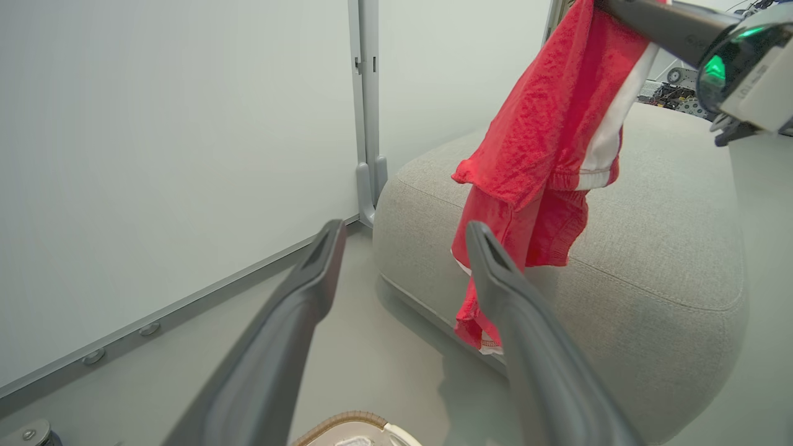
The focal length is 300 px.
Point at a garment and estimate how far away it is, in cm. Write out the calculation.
Position in the image: (543, 158)
Edge pixels: (497, 115), (611, 182)
Size in the image = √((611 - 497)² + (182 - 115)²) = 132 px
Physical size ≈ 10.3 cm
Distance = focal length · physical size / size in the image = 300 · 10.3 / 132 = 23.4 cm
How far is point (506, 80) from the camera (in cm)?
121.9
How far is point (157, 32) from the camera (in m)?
0.43
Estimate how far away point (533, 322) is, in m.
0.07
